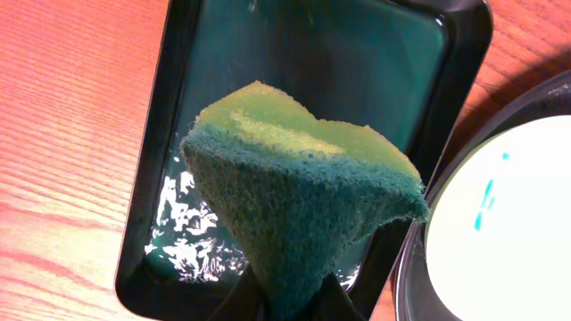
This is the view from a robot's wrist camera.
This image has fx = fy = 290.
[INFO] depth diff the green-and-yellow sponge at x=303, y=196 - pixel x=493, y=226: -180 millimetres
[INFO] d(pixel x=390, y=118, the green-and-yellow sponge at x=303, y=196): 180 millimetres
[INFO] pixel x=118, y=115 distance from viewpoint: 215 millimetres
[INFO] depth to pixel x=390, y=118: 222 millimetres
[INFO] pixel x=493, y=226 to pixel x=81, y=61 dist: 348 millimetres
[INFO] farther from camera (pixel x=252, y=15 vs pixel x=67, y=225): Pixel x=67, y=225
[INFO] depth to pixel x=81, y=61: 205 millimetres
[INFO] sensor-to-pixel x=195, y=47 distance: 203 millimetres
